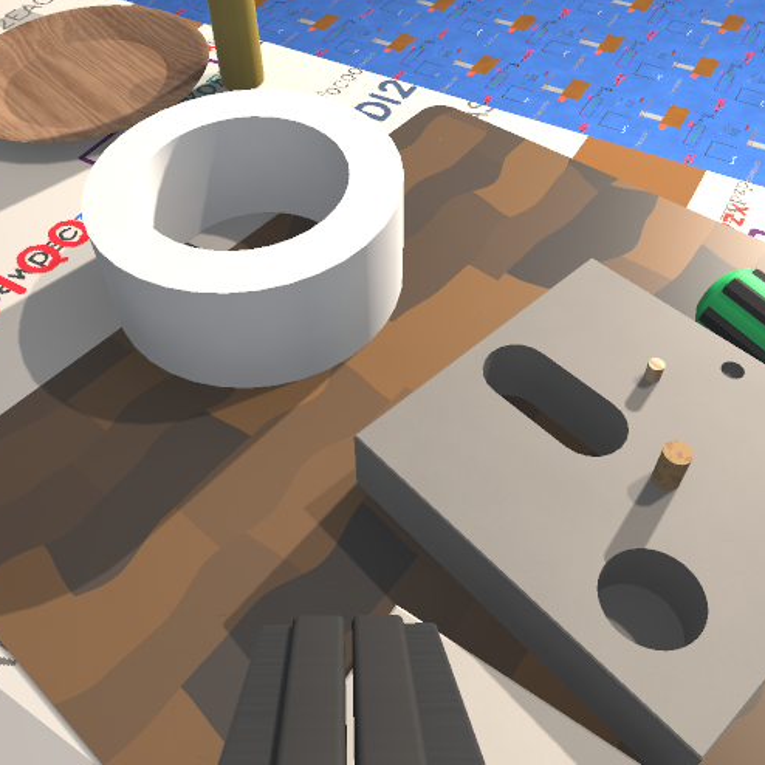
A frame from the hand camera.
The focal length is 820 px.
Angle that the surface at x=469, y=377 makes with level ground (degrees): 0
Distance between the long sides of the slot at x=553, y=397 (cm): 2.2
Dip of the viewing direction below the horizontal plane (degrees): 52
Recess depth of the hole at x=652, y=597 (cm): 2.2
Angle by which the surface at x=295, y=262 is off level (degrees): 0
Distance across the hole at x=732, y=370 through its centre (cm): 0.7
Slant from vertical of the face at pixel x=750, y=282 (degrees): 82
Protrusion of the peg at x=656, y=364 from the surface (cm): 0.6
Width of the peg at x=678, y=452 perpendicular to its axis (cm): 0.8
